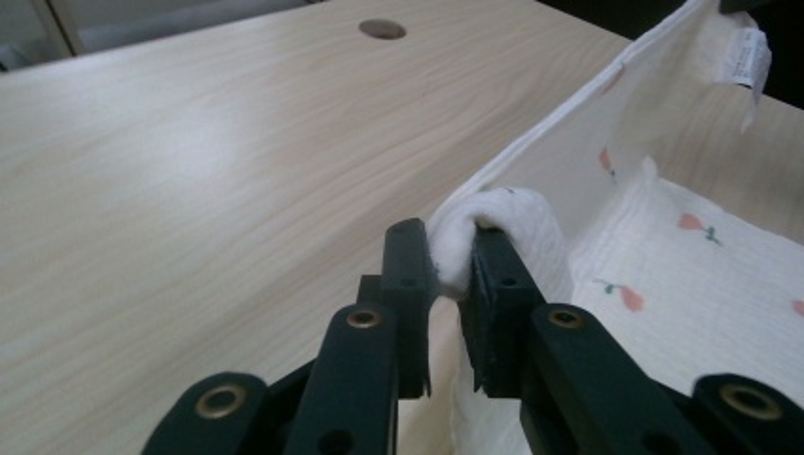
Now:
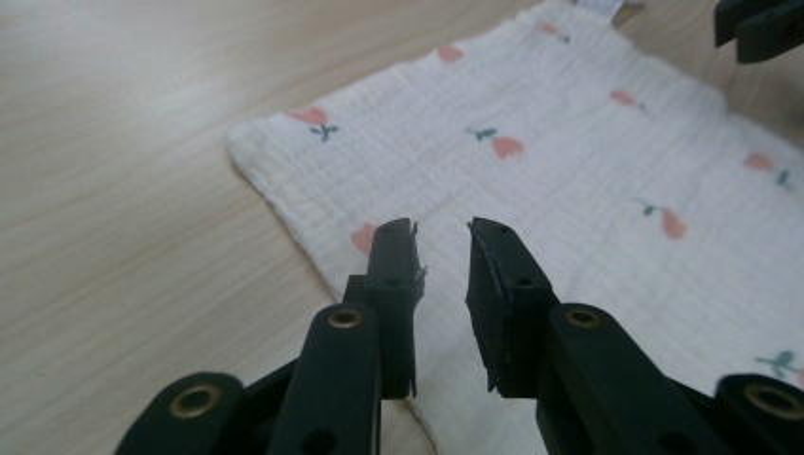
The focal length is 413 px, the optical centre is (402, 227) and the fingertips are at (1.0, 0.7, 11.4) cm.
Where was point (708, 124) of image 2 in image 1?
[645, 193]
